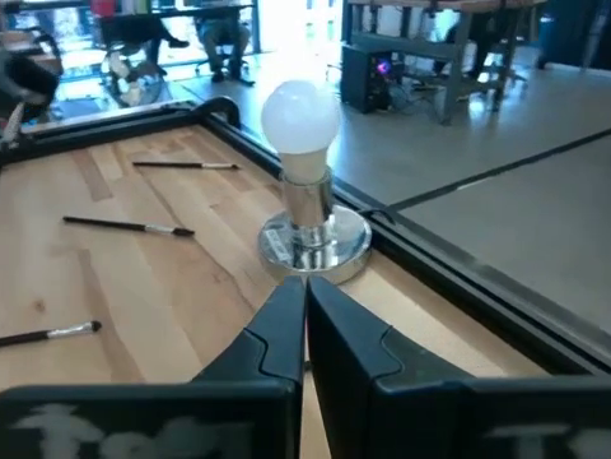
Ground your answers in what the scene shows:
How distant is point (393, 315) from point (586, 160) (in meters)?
2.81

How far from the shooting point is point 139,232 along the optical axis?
1.332 ft

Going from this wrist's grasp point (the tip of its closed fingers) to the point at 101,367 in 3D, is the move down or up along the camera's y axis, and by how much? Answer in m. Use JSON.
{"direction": "down", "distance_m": 0.074}

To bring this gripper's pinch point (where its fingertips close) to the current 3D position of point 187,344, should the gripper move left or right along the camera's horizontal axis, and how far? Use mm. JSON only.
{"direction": "left", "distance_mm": 83}

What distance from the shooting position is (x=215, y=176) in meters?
0.52

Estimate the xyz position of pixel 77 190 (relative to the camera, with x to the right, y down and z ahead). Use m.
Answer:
(-0.283, -0.048, 0.489)

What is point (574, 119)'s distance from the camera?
317.2cm

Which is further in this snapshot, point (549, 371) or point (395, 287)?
point (395, 287)

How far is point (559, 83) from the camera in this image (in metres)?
4.00

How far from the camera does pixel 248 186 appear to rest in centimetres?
49.4

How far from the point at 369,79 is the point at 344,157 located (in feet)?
3.35

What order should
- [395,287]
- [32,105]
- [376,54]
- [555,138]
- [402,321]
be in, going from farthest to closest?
[376,54] → [555,138] → [32,105] → [395,287] → [402,321]

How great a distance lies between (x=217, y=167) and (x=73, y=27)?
3.84 m

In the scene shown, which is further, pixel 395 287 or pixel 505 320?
pixel 395 287

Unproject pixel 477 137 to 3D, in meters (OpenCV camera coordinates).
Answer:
(1.182, -0.637, 2.945)

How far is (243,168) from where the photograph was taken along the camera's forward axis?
1.767 ft

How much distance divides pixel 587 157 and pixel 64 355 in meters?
3.02

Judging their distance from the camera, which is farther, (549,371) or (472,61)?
(472,61)

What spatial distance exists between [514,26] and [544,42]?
5.008ft

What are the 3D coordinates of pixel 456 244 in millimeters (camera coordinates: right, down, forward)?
(647, 63, 1847)

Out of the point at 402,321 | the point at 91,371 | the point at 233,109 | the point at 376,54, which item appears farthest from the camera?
the point at 376,54

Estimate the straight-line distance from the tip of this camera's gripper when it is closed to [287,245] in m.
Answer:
0.24

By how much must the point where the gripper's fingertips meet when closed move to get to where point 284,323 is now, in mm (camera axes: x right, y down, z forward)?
(-5, 0, -33)

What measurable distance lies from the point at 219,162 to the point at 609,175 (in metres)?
2.57

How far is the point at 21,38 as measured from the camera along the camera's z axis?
154.3cm

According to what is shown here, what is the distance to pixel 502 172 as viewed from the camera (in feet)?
8.01

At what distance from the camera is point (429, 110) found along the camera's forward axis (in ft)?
11.45
